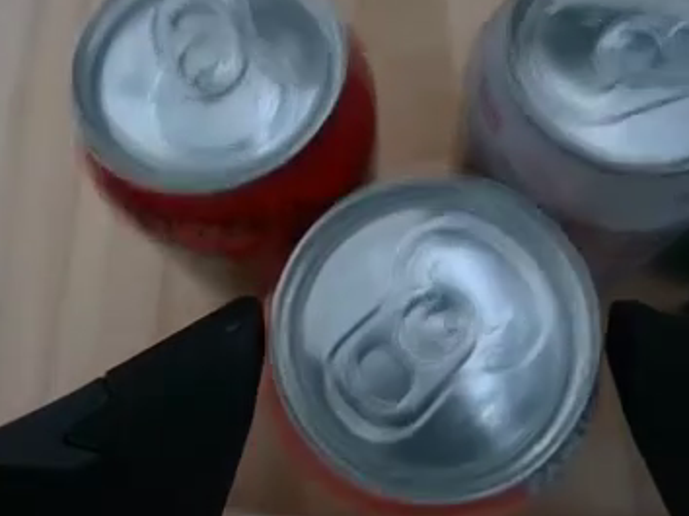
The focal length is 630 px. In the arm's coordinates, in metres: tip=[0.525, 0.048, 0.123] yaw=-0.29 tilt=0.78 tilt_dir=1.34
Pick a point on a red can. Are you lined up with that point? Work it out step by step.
Red can: pixel (429, 351)
Spot straight below the gripper: (444, 332)
Gap right in the picture ≈ -0.003 m
Gap up in the picture ≈ -0.004 m
Picture right, in the arm's axes = (cos(yaw), sin(yaw)) = (cos(-0.29), sin(-0.29)) = (0.958, -0.286)
Picture up, in the arm's axes = (-sin(yaw), cos(yaw)) = (0.286, 0.958)
Move = gap right × picture right + gap up × picture up = -0.003 × (0.958, -0.286) + (-0.004) × (0.286, 0.958) = (-0.004, -0.003) m
Goal = tip + move = (0.525, 0.048) + (-0.004, -0.003) = (0.521, 0.045) m
Length of the move = √((-0.004)² + (-0.003)²) = 0.005 m
Lined up (within 0.02 m)? 0.005 < 0.02, so yes
